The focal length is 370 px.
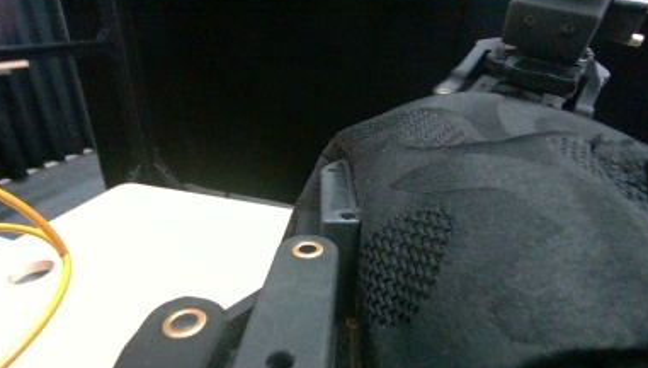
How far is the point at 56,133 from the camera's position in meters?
2.15

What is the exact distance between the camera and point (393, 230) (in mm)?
78

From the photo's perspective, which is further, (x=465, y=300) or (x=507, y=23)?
(x=507, y=23)

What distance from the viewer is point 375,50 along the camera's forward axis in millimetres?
1024

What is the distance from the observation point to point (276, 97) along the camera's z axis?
3.882 ft

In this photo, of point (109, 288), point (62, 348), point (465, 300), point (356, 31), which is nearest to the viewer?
point (465, 300)

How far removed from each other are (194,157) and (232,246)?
3.172ft

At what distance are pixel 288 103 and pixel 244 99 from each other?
160 millimetres

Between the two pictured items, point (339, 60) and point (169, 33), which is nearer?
point (339, 60)

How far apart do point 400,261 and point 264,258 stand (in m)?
0.44

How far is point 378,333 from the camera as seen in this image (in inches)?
2.77

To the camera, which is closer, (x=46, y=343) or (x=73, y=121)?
(x=46, y=343)

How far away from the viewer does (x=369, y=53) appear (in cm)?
103.1

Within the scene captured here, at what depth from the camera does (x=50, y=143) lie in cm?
215.4

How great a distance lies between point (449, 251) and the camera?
68mm

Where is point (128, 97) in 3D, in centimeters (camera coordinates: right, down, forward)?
(-68.9, -30.3, 128.6)

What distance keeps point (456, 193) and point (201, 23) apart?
1270 mm

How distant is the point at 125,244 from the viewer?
51.3 cm

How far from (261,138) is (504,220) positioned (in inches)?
48.53

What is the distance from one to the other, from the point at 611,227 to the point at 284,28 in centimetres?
113.2

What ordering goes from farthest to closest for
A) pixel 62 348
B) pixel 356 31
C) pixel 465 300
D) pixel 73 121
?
pixel 73 121
pixel 356 31
pixel 62 348
pixel 465 300

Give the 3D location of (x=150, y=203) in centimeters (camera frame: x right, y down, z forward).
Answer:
(-29.5, 3.3, 62.5)

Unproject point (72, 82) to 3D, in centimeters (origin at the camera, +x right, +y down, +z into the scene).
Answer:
(-149.2, -60.0, 215.3)
